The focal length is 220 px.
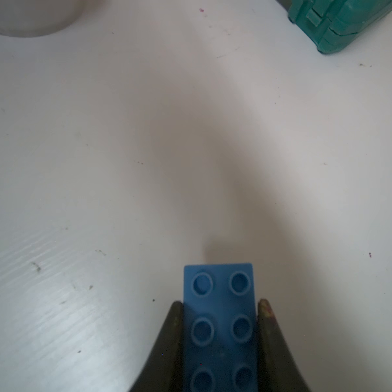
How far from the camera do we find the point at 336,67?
0.240 metres

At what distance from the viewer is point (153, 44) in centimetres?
20.5

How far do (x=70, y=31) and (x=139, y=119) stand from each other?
0.312 feet

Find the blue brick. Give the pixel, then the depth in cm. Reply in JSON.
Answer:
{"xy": [218, 326], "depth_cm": 8.3}

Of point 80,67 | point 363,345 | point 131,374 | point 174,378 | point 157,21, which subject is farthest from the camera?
point 157,21

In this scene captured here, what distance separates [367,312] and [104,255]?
19.8cm

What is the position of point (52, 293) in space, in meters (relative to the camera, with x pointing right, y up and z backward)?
(-0.083, -0.053, -0.137)

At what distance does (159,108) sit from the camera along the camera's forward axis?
185 millimetres

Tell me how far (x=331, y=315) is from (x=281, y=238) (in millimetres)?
63

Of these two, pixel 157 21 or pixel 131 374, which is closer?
pixel 131 374

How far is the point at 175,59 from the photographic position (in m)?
0.203

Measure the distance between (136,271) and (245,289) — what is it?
0.085 meters

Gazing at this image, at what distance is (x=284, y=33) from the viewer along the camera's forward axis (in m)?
0.241

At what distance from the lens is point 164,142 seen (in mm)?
177

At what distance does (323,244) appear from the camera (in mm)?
172

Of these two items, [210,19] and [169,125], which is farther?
[210,19]

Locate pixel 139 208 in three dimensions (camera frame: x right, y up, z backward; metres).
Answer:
(-0.038, -0.008, -0.158)

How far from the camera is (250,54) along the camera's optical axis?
0.221 m
